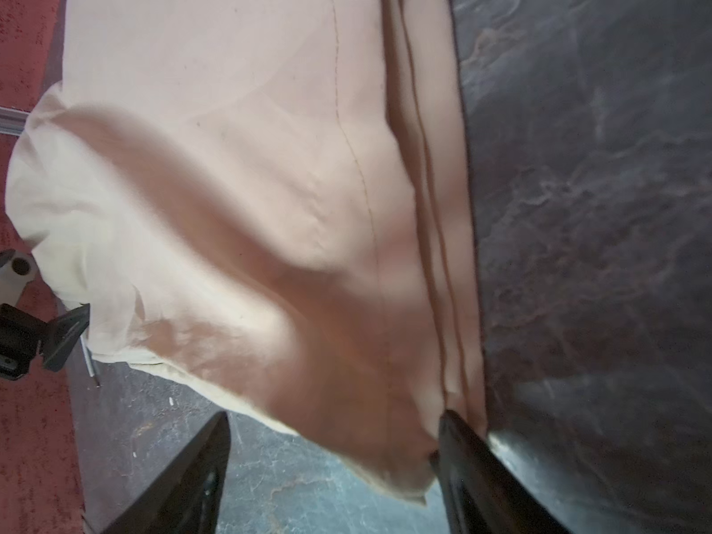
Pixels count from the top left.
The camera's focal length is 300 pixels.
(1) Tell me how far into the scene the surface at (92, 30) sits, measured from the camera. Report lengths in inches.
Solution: 8.6 in
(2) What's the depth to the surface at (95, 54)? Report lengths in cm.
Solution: 21.8 cm
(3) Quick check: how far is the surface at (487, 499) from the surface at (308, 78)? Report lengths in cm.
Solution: 13.8 cm
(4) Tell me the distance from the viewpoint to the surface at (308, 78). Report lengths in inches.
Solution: 4.7 in
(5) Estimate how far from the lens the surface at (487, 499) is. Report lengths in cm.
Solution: 7.0 cm
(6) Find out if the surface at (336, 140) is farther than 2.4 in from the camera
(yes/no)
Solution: yes
